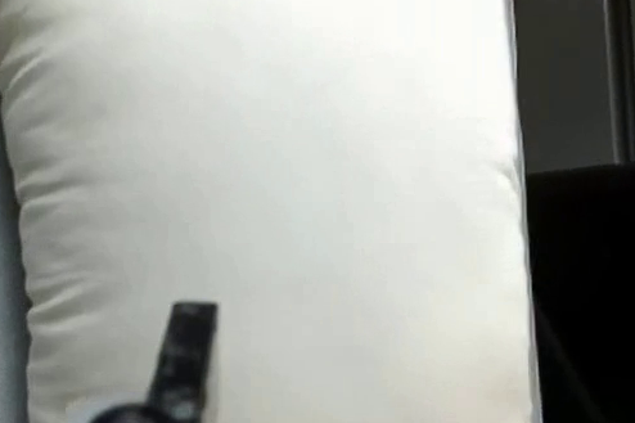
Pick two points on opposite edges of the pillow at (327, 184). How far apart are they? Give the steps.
Actual span ≈ 22.8 cm
Edges: (19, 214), (518, 166)
Apparent span = √((518 - 19)² + (214 - 166)²) = 501 px
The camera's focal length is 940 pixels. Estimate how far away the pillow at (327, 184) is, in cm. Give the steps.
Distance from the camera = focal length · actual span / apparent span = 940 · 22.8 / 501 = 42.8 cm
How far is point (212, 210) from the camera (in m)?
0.390
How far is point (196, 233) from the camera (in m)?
0.389
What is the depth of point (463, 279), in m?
0.412
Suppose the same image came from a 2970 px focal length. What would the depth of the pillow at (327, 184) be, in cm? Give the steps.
Distance from the camera = focal length · actual span / apparent span = 2970 · 22.8 / 501 = 135.2 cm
